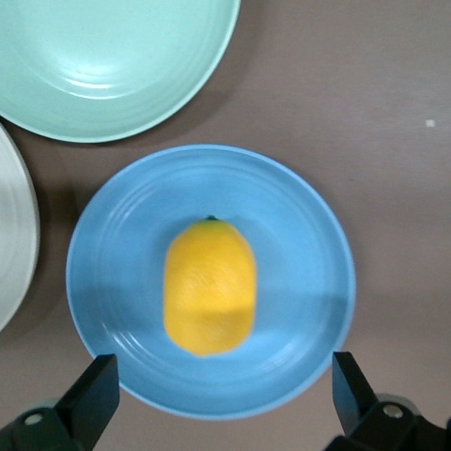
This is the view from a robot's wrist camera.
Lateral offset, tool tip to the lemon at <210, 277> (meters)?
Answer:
Looks like 0.011 meters to the left.
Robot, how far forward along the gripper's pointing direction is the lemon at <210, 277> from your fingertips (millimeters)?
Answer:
The lemon at <210, 277>: 52 millimeters.
